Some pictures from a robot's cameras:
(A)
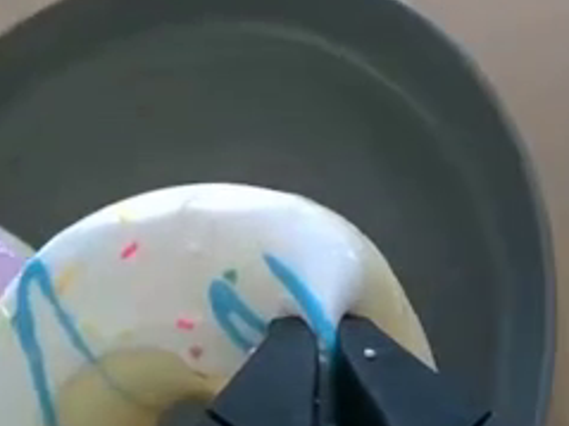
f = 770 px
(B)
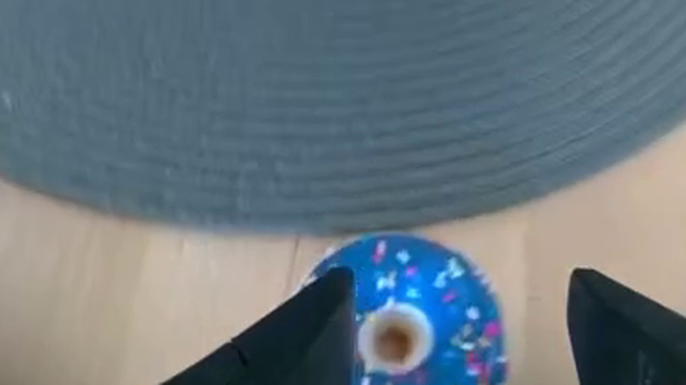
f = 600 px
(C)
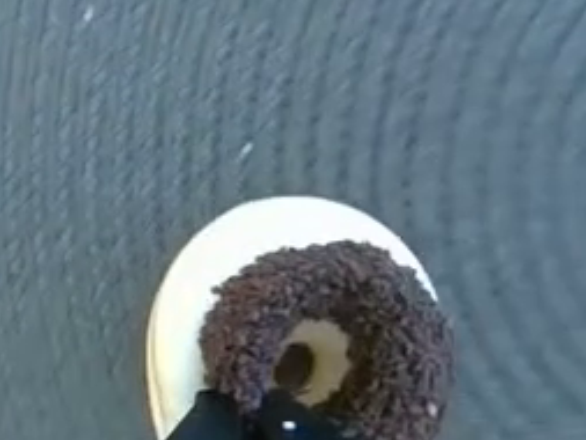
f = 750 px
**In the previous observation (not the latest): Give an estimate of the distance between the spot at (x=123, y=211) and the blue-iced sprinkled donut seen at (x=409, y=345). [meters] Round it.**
Roughly 0.08 metres in a straight line.

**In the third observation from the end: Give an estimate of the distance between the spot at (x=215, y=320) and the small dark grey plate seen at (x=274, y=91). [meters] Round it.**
0.10 metres or so.

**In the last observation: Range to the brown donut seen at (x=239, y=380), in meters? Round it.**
I'd estimate 0.11 metres.

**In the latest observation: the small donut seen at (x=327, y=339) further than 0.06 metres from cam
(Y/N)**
Y

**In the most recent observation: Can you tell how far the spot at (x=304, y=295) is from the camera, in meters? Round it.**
The spot at (x=304, y=295) sits about 0.12 metres away.

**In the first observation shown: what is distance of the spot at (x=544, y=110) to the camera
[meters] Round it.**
The camera is 0.18 metres from the spot at (x=544, y=110).

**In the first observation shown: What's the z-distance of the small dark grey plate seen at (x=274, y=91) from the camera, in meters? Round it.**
Its depth is about 0.20 metres.

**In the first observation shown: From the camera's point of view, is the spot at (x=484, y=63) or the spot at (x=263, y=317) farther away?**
The spot at (x=484, y=63) sits farther back.

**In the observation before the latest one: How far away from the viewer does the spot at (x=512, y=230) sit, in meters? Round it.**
That's 0.15 metres.

